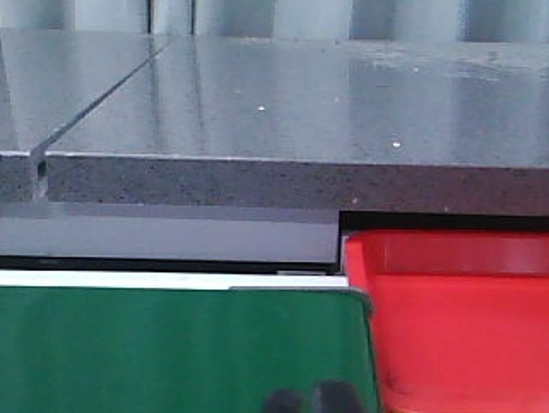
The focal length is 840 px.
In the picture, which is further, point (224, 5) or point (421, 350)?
point (224, 5)

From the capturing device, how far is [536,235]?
63.0 cm

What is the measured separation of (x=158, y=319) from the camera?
43.6 cm

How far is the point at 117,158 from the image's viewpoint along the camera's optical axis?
2.038ft

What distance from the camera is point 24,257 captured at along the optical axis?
671mm

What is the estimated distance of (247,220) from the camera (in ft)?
2.12

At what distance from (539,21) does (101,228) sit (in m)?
0.82

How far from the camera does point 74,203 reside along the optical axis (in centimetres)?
64.2

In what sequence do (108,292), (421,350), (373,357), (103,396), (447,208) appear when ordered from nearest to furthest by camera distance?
(103,396) < (373,357) < (108,292) < (421,350) < (447,208)

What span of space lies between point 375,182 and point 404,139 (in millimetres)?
79

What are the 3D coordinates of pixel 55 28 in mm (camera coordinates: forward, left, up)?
(1302, 332, 270)

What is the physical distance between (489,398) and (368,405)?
14.8 centimetres

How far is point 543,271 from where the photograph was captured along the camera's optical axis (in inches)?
25.09

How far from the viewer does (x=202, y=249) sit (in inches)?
26.02

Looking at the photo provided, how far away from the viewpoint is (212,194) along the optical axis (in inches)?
24.63

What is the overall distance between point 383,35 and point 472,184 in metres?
0.70

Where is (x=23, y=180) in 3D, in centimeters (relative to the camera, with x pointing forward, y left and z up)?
(63.0, 18.5, 1.9)

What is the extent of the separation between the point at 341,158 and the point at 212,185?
0.318 feet

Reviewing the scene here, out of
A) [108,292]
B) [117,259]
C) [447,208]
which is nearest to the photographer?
[108,292]

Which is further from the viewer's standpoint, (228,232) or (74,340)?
(228,232)

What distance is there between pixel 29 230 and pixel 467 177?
335 mm

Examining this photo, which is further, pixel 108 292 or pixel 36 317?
pixel 108 292

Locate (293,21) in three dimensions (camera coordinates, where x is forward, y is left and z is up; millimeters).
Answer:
(1280, -29, 279)
